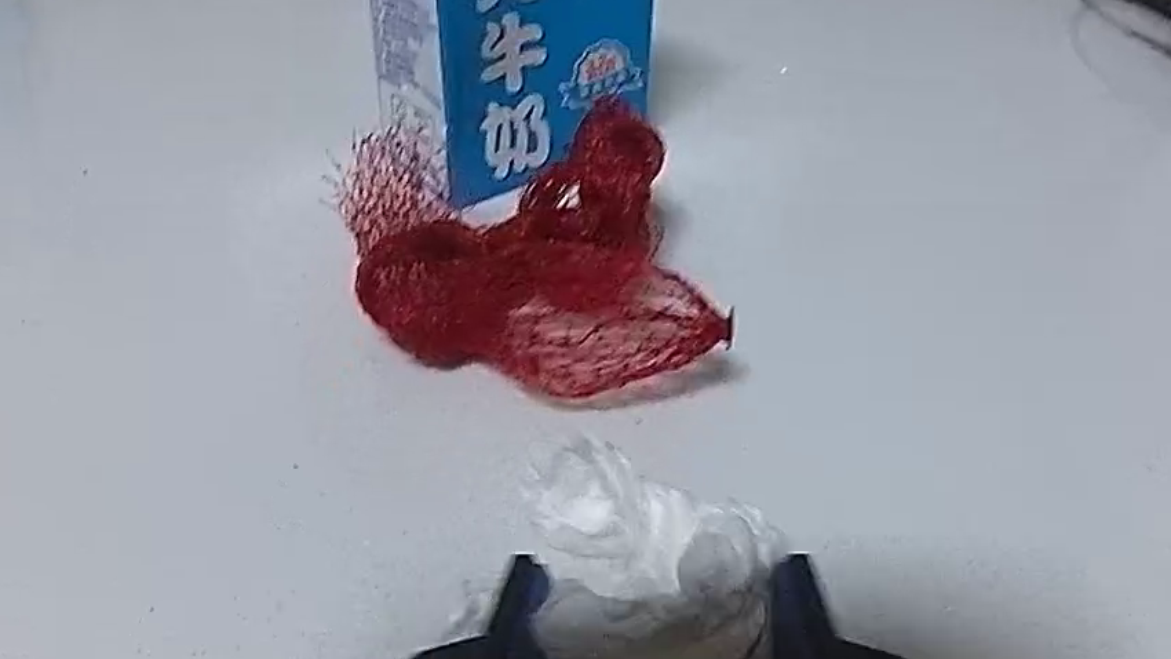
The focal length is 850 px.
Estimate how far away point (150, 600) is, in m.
0.124
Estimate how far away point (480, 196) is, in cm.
21.1
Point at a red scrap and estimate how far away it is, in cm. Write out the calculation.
Position in the image: (560, 294)
Edge pixels: (355, 290), (657, 229)
Span in the image = √((657 - 355)² + (290 - 229)²) = 308 px
True span ≈ 6.5 cm
Distance from the camera = focal length · true span / span in the image = 850 · 6.5 / 308 = 17.9 cm
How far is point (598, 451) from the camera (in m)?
0.146
